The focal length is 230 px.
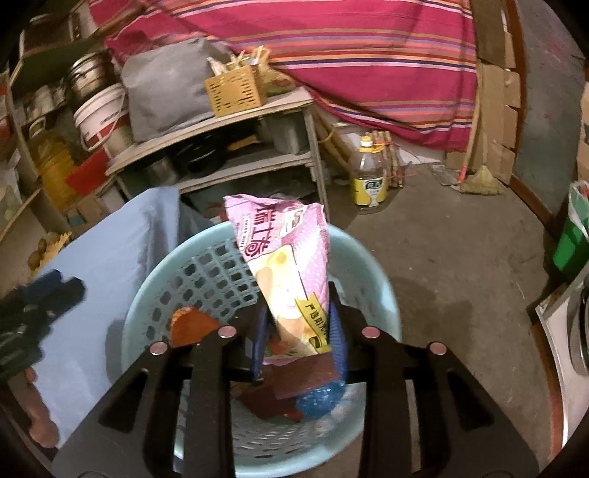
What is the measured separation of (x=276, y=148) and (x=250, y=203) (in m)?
0.667

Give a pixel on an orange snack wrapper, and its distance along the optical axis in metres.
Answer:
(191,324), 0.225 metres

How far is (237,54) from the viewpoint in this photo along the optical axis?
0.684m

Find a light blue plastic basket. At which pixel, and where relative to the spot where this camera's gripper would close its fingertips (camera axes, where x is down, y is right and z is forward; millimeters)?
(372, 265), offset (-11, 63, 49)

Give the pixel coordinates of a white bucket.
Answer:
(99, 114)

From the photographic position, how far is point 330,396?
21.4 centimetres

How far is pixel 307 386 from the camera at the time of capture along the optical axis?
8.84 inches

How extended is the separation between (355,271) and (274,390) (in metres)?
0.185

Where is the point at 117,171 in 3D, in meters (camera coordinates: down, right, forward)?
(-0.236, -0.662, 0.640)

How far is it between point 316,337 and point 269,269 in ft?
0.129

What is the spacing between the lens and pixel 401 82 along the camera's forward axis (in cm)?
76.4

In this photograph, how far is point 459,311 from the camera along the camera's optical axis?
22.82 inches

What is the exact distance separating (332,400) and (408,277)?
24.71 inches

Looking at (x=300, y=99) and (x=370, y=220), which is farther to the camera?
(x=370, y=220)

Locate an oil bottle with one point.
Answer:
(368, 180)

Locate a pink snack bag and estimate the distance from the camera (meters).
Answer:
(287,272), 0.105 meters

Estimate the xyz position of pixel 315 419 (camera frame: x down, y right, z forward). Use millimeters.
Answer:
(236, 27, 217)

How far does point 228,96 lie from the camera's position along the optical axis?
547 mm

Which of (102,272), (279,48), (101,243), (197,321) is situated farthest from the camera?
(279,48)

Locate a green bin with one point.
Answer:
(574, 239)

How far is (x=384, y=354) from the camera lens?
6.3 cm

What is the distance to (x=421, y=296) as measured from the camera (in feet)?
2.162

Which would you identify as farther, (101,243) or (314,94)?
(314,94)
